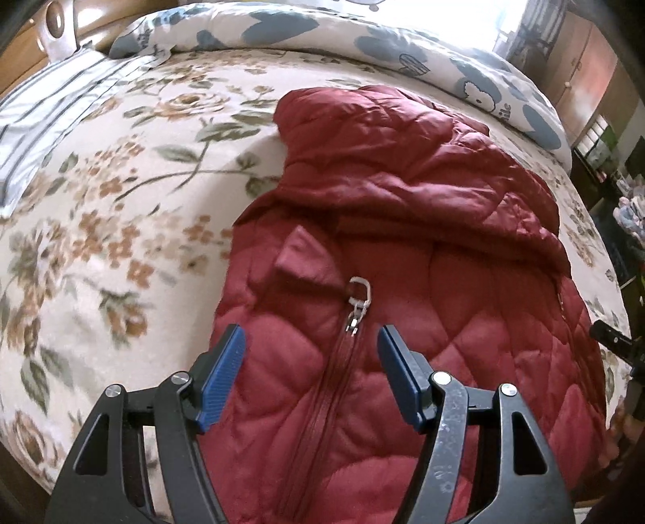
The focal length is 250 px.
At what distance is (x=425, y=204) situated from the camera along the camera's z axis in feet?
0.552

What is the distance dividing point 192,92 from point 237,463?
1.736 ft

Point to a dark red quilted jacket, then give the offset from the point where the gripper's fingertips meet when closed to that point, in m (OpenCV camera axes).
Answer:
(403, 242), offset (0.073, -0.052, 0.054)

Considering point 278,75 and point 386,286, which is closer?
point 386,286

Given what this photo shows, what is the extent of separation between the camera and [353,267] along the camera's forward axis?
0.172 metres

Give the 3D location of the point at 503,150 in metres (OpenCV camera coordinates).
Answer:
(0.230, -0.135, 0.206)

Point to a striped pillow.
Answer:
(48, 113)

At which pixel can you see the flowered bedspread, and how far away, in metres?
[121,202], 0.212 metres

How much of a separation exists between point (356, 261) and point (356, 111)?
0.449ft

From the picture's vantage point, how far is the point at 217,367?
0.263 ft

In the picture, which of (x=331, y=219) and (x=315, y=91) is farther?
(x=315, y=91)

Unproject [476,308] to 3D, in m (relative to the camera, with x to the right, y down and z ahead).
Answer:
(0.133, 0.036, 0.165)

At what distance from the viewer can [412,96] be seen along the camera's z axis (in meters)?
0.316

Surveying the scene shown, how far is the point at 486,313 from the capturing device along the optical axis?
164mm

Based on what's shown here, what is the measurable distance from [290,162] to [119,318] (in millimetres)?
195

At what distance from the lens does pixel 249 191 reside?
0.799 ft

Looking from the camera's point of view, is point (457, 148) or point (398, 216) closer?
point (398, 216)

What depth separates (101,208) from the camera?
8.04 inches

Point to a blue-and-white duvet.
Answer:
(363,44)

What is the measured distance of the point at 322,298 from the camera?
0.496 feet
